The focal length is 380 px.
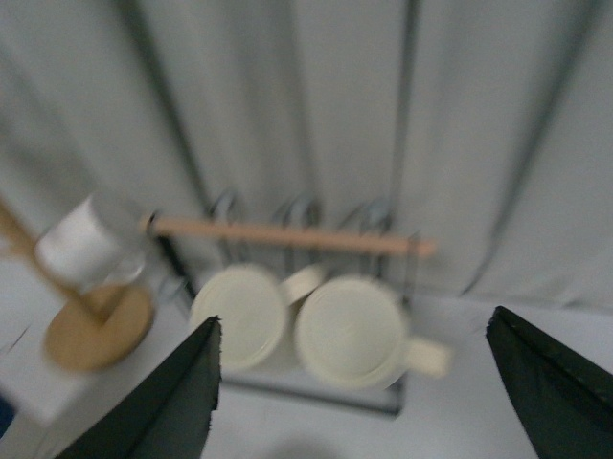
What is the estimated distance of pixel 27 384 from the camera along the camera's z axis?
431 millimetres

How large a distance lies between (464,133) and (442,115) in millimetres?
23

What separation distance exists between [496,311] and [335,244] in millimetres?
203

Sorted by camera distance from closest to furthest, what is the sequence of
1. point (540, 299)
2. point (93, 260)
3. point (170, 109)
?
1. point (170, 109)
2. point (93, 260)
3. point (540, 299)

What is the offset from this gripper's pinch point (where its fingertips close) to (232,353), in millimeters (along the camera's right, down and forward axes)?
(-60, 61, 165)

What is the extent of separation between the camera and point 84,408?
40.4 cm

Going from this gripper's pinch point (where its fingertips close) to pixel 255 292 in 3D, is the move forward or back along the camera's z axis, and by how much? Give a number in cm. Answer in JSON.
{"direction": "forward", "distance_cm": 17.4}

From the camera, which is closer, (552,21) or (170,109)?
(552,21)

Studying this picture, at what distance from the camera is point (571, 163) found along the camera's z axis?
10.40 inches

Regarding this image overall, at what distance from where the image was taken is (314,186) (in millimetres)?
336

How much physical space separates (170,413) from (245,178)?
0.922 feet

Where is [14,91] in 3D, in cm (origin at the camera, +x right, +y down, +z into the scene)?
(-25.3, -12.4, 32.8)

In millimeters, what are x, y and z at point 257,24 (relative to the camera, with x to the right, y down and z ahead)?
(-32, -137, 247)

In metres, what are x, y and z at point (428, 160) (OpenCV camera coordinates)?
(0.092, -0.056, 0.287)

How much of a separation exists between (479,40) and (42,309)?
22.92 inches

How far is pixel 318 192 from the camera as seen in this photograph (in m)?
0.338

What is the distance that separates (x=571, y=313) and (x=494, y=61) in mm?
330

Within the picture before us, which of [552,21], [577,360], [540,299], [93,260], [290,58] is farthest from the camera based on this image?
[540,299]

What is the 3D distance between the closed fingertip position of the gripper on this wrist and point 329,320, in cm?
16.3

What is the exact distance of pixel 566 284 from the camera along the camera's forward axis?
1.278 ft

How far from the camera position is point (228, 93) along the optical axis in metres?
0.280

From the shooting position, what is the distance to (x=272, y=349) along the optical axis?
0.860 feet

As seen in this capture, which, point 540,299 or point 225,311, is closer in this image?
point 225,311

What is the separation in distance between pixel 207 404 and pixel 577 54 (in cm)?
25.9

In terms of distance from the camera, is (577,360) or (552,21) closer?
(577,360)

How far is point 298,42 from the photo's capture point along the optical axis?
23.6 cm

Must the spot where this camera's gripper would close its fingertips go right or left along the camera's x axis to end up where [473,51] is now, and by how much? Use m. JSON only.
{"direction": "right", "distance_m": 0.089}
